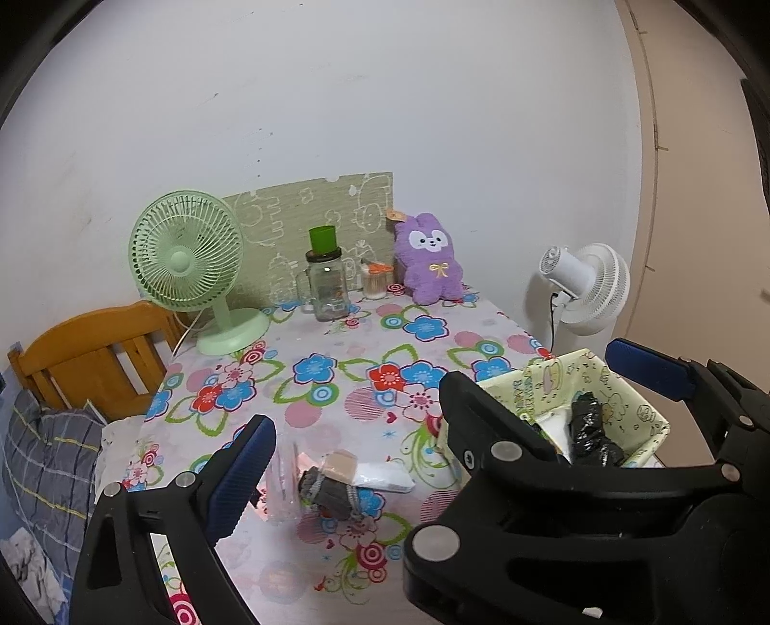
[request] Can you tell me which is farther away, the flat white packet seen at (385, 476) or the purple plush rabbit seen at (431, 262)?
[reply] purple plush rabbit
